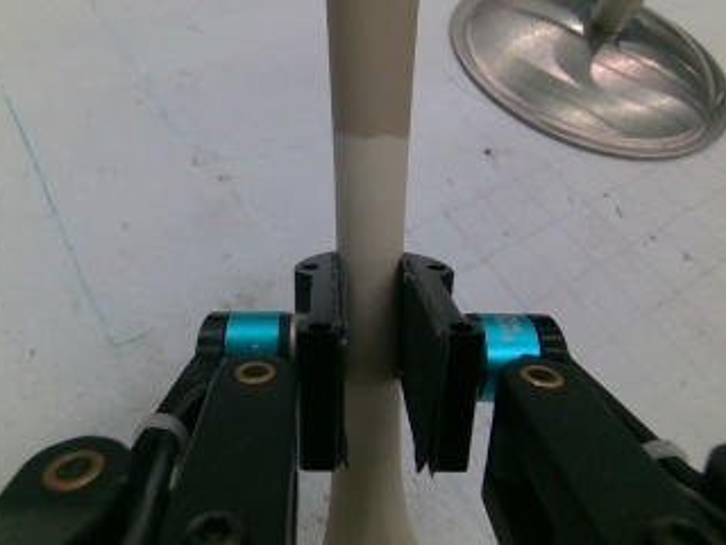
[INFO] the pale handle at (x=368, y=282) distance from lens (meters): 0.096
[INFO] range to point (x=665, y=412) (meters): 0.168
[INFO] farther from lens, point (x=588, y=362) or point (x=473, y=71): point (x=473, y=71)
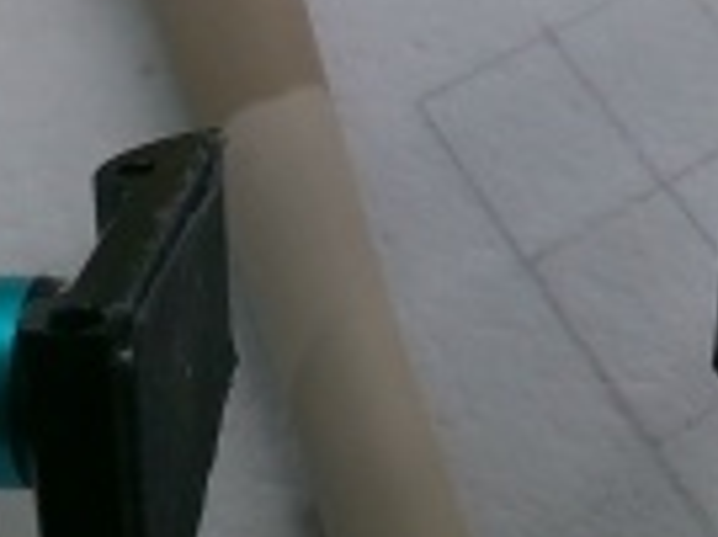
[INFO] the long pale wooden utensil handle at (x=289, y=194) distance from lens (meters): 0.111
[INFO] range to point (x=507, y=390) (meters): 0.126
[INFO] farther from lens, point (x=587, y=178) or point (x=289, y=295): point (x=587, y=178)
